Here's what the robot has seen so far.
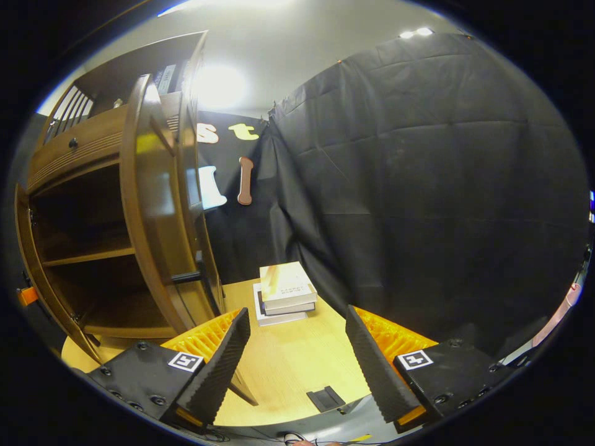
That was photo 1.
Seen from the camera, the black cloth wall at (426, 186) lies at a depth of 21.7 inches.
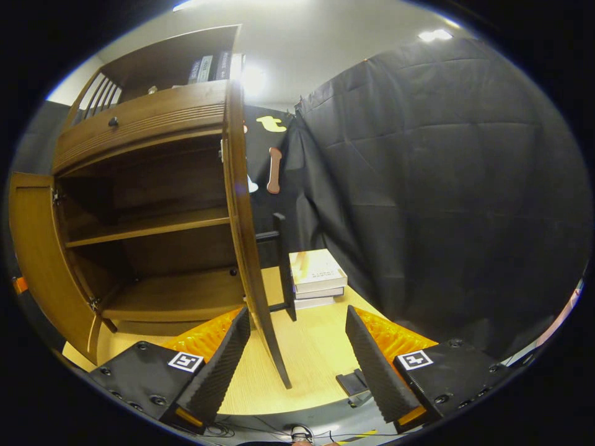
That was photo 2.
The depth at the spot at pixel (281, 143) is 49.4 inches.
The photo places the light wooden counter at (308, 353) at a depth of 16.2 inches.
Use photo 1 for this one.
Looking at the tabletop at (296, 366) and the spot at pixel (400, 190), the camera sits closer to the tabletop at (296, 366).
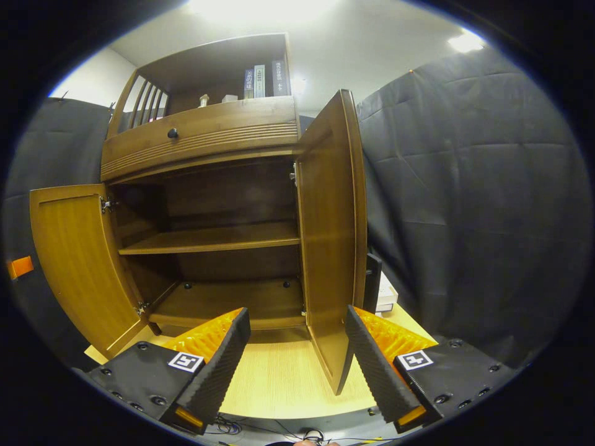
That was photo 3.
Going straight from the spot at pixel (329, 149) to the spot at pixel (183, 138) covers 13.8 inches.
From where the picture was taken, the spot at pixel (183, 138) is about 13.8 inches away.
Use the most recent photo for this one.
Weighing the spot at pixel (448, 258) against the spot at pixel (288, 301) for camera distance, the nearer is the spot at pixel (288, 301).
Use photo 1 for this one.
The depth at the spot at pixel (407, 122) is 21.4 inches.
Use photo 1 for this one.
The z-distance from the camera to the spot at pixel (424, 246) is 23.2 inches.
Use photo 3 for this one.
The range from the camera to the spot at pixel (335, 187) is 7.3 inches.
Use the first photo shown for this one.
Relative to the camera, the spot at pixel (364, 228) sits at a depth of 31.8 inches.
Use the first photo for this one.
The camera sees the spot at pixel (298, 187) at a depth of 48.0 inches.
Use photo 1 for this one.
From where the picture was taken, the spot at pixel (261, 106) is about 61.7 inches away.
